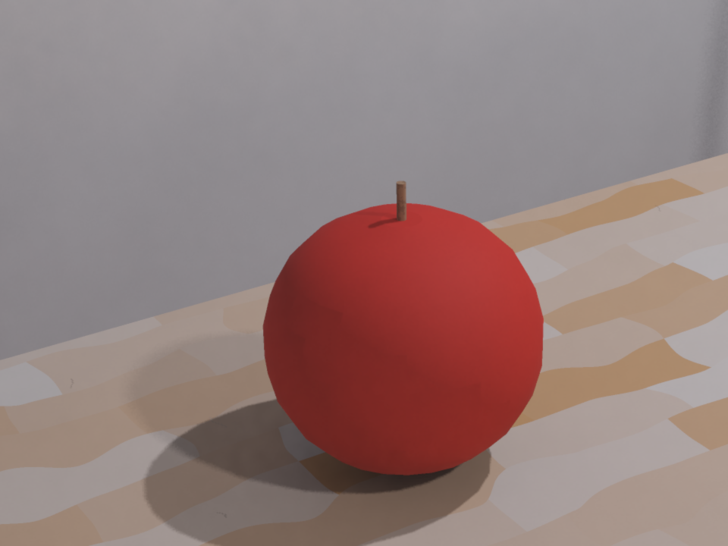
The point at (235, 183) vs the point at (310, 388): is the first one farther from the camera?
[A] No
[B] Yes
[B]
How far off is the point at (374, 327) from whoever took this picture?
[A] 41 centimetres
[B] 60 centimetres
[A]
Out of the point at (386, 290) and the point at (518, 231), which is closer in?
[A] the point at (386, 290)
[B] the point at (518, 231)
[A]
